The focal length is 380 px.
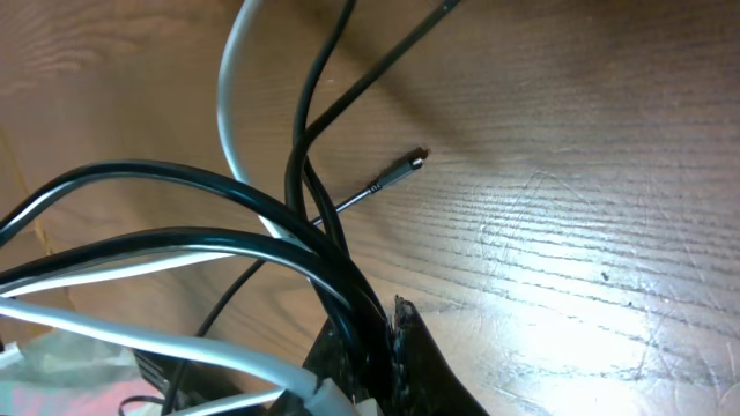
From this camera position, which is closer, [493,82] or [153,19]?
[493,82]

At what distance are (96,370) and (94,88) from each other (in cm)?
78.5

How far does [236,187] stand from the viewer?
0.090 metres

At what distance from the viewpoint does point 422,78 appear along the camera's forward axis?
17.8 cm

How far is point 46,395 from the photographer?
2.649ft

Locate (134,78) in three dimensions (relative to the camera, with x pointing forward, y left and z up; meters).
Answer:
(0.339, 0.212, 0.117)

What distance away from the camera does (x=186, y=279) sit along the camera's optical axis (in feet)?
1.350

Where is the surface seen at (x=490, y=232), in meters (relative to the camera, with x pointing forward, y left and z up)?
(0.182, -0.060, -0.013)

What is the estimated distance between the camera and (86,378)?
0.863 meters

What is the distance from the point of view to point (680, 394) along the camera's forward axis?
6.09 inches

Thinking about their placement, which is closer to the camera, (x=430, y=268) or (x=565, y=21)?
(x=565, y=21)

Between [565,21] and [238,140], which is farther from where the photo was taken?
[238,140]

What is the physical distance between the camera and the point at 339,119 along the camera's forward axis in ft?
0.706

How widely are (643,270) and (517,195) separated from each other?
0.185ft

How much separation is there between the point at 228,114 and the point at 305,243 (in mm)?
216

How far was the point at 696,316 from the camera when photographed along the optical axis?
14.3 centimetres

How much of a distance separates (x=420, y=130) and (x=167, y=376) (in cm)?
51.6
